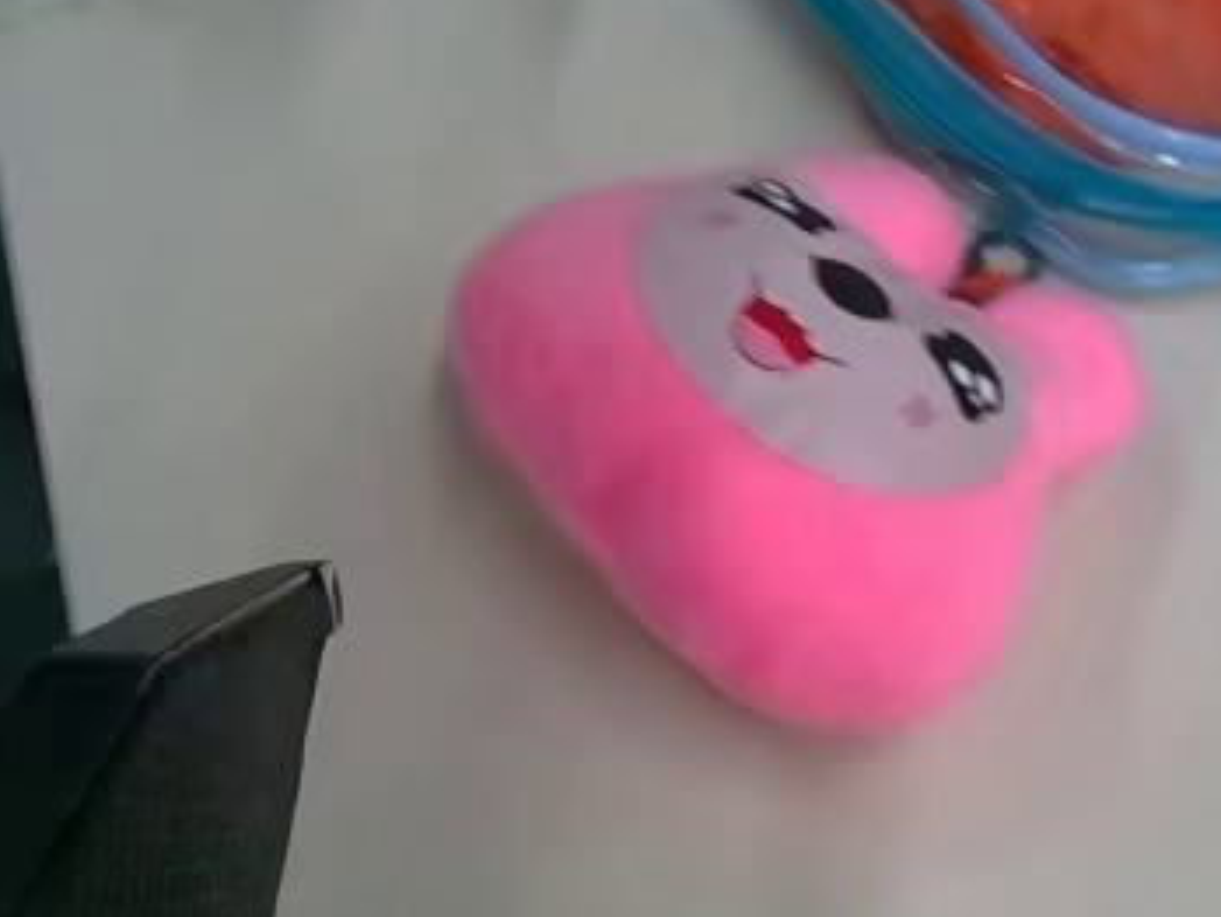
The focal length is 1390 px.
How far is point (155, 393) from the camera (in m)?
0.225
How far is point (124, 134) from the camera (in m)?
0.248
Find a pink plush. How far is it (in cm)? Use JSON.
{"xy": [799, 449], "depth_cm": 17.4}
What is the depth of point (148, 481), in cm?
21.8
